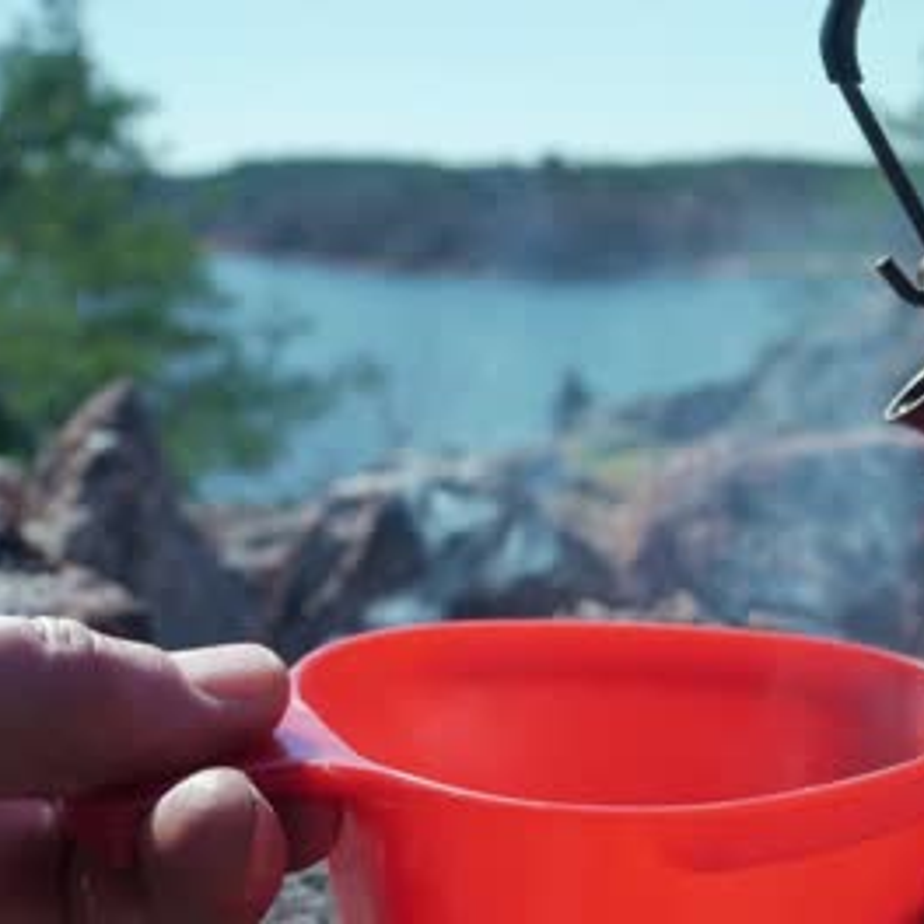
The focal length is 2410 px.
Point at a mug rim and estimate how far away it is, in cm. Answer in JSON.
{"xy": [712, 806], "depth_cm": 31.2}
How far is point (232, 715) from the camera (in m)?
0.316
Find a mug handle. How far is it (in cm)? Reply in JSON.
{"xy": [271, 768], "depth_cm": 31.5}
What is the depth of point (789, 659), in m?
0.329
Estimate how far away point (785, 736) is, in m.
0.330
